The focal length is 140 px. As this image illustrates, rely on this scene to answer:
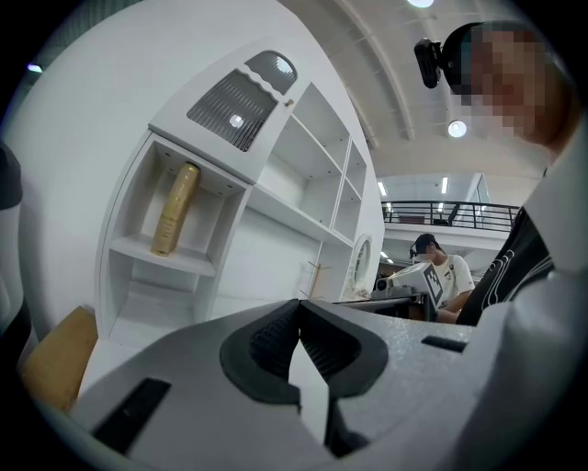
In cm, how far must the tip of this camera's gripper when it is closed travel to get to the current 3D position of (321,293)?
83.2

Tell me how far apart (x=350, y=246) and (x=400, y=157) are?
230.24 inches

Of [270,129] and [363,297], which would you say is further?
[363,297]

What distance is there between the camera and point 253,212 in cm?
62.5

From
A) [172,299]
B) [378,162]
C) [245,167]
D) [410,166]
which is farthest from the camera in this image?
[378,162]

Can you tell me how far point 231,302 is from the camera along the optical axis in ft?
1.883

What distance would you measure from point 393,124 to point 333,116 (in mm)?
5057

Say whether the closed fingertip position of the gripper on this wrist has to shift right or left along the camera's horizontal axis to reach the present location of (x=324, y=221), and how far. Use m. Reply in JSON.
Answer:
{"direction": "right", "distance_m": 0.133}

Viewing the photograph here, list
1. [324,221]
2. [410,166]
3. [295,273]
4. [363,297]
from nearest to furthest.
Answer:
[324,221] < [295,273] < [363,297] < [410,166]

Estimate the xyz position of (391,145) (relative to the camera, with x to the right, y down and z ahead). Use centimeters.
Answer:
(368.4, -339.4, 414.6)

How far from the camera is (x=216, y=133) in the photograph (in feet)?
0.871

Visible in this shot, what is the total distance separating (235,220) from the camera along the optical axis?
0.339 metres

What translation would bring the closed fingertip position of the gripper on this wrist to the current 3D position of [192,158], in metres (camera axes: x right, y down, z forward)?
(-0.244, -0.227, 0.142)

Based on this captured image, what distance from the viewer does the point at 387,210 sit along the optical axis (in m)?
4.448

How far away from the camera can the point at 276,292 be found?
75.5 cm

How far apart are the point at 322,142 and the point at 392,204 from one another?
4.949 metres

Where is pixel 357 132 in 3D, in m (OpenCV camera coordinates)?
(0.742, -1.221, 1.351)

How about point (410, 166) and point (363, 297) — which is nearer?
point (363, 297)

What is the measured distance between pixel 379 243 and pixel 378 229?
0.939 ft

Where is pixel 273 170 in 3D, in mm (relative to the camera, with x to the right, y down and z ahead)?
(-113, -325, 665)

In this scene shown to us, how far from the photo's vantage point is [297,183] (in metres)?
0.777

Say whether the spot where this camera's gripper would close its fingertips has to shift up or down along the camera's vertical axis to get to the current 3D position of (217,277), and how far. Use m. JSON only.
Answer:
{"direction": "down", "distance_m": 0.055}

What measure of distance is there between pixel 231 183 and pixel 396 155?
6384 millimetres

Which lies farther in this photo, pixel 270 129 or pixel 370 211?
pixel 370 211

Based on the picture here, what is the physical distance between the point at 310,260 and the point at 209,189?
0.733 m

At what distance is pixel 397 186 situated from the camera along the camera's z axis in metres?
4.741

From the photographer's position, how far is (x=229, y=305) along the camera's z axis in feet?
1.849
